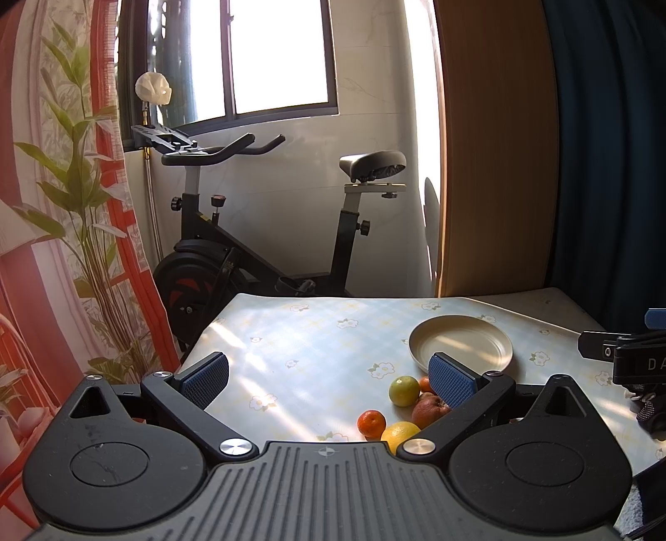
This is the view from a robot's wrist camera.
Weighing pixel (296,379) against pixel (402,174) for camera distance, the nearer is pixel (296,379).
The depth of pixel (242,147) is 75.9 cm.
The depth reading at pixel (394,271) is 137.8 cm.
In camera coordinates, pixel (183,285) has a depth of 114.6 cm.
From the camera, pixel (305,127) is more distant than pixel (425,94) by 41.9 cm.
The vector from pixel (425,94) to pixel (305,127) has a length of 56.5 cm.
